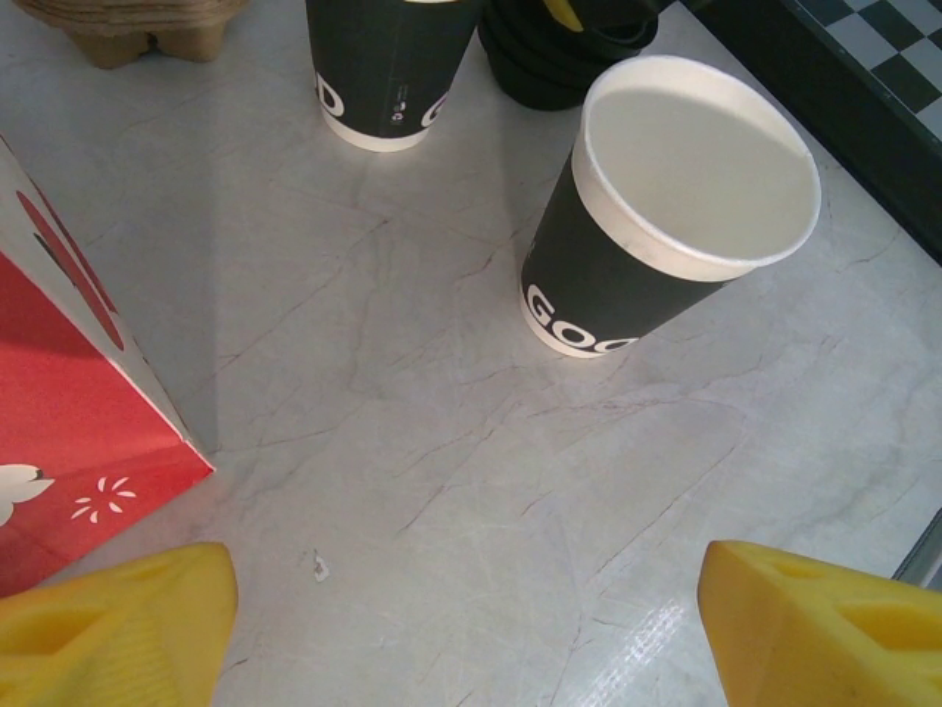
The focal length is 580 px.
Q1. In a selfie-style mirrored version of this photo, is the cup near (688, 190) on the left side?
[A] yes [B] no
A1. A

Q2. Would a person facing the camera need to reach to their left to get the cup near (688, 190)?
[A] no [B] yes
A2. B

